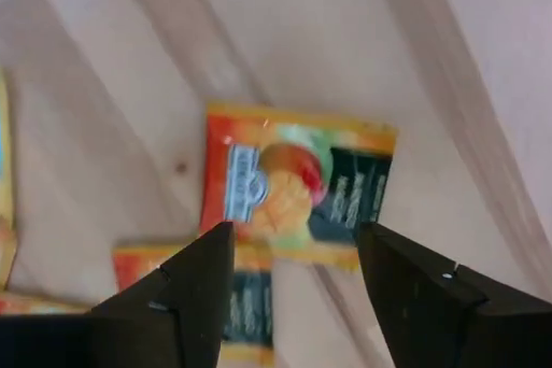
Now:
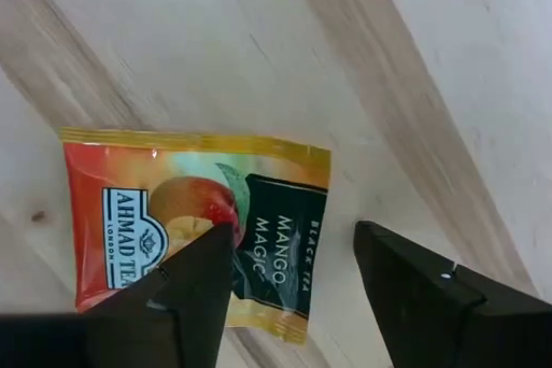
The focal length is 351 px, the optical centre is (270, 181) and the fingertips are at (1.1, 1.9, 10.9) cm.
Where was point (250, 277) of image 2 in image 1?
[329, 222]
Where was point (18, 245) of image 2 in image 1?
[162, 185]
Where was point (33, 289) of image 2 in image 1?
[168, 222]
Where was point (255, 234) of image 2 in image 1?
[337, 187]
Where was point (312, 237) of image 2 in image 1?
[380, 190]
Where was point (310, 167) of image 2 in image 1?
[380, 141]
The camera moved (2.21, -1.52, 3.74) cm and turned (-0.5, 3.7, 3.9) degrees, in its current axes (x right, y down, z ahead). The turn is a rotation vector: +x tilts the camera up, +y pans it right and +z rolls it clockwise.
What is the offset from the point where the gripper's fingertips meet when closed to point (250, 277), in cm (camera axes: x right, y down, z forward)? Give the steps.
In image 1: (329, 222)
Lens distortion: small
Corrected for the turn = (329, 222) rotated by (0.5, -3.7, -3.9) degrees = (308, 215)
Shift in y = 215 - 277 = -62 px
Pixels from centre = 215 - 181 = 34 px
Depth = (focal length * move down - pixels from centre * move ahead) / shift = (351 * (-1.52) - 34 * 3.74) / (-62) = (-533.52 - 127.16) / (-62) = -660.68 / (-62) = 10.7 cm
Right of the camera = (x - centre x) * depth / focal length = (250 - 270) * 10.7 / 351 = -0.6 cm
Down from the camera = (y - centre y) * depth / focal length = (277 - 181) * 10.7 / 351 = 2.9 cm
Offset = (right, down, depth) - fingertips = (-0.6, 2.9, 10.7) - (1.1, 1.9, 10.9) = (-1.7, 1.0, -0.2) cm
Between the fingers? yes
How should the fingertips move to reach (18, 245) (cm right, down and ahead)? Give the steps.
In image 1: (162, 185)
Lens distortion: small
Corrected for the turn = (162, 185) rotated by (0.5, -3.7, -3.9) degrees = (137, 190)
Shift in x = 137 - 18 = 119 px
Pixels from centre = 137 - 270 = -133 px
Depth = (focal length * move right - pixels from centre * move ahead) / shift = (351 * 2.21 - (-133) * 3.74) / 119 = (775.71 - (-497.42)) / 119 = 1273.13 / 119 = 10.7 cm
Right of the camera = (x - centre x) * depth / focal length = (18 - 270) * 10.7 / 351 = -7.7 cm
Down from the camera = (y - centre y) * depth / focal length = (245 - 181) * 10.7 / 351 = 2.0 cm
Offset = (right, down, depth) - fingertips = (-7.7, 2.0, 10.7) - (1.1, 1.9, 10.9) = (-8.8, 0.1, -0.2) cm
Between the fingers? no
